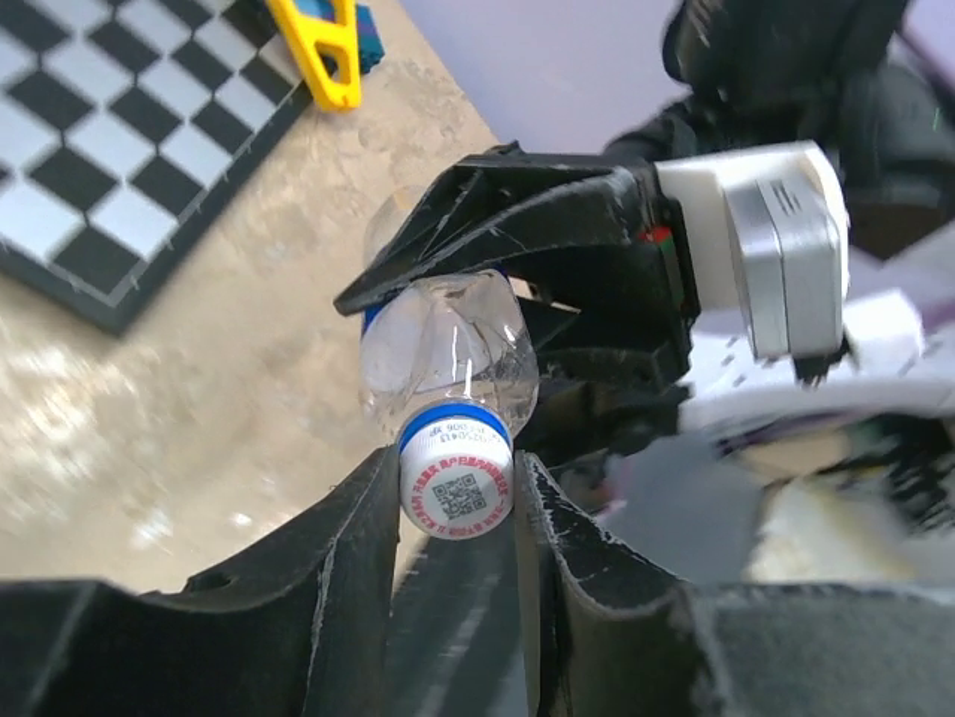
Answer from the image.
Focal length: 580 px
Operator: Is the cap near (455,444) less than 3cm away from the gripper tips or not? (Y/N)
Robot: Y
